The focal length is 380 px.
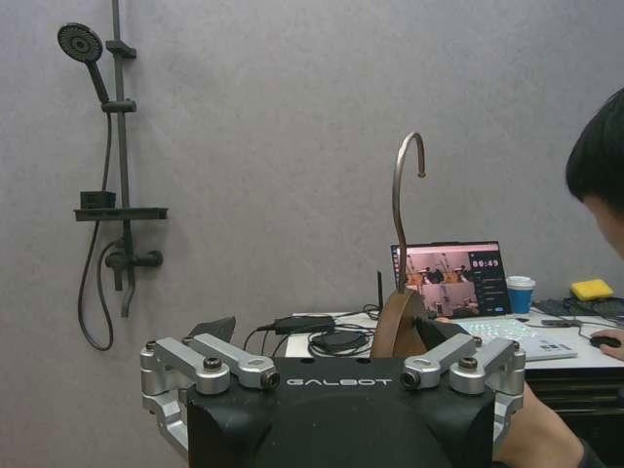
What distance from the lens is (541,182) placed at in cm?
134.6

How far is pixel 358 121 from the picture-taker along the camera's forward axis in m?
1.337

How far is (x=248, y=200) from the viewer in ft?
4.473

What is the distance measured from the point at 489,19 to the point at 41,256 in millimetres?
1805

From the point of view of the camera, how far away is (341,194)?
4.453 feet

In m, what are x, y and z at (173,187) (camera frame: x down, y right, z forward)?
(-0.175, -0.483, 1.364)

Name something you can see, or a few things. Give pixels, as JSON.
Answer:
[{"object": "wooden hanger", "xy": [397, 327]}, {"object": "metal hook", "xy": [397, 200]}]

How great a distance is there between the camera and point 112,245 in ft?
4.386

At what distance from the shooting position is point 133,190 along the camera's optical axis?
1.367m

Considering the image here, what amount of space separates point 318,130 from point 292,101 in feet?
0.442

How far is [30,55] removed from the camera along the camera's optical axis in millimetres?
1338

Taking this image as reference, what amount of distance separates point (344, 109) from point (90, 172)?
36.83 inches

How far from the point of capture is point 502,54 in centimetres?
131.3

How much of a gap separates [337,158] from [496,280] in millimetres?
650

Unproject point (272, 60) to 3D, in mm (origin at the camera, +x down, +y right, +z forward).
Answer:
(-613, -124, 1325)
